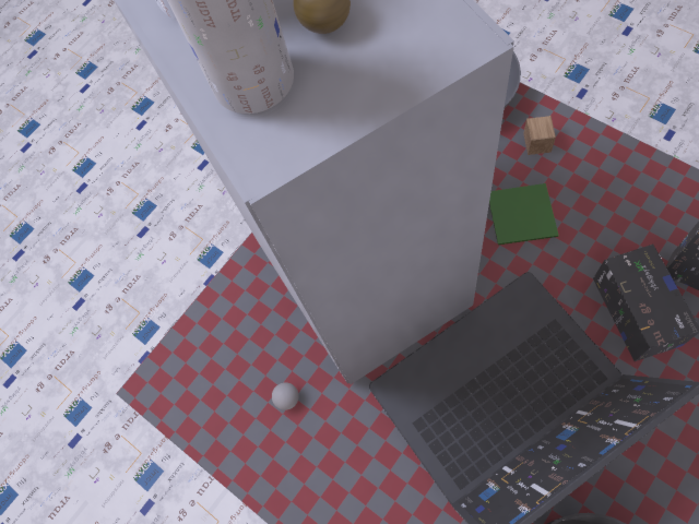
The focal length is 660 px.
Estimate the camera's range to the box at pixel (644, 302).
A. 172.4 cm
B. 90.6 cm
B
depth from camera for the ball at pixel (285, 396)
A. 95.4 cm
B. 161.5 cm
A
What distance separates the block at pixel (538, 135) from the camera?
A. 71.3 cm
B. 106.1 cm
B
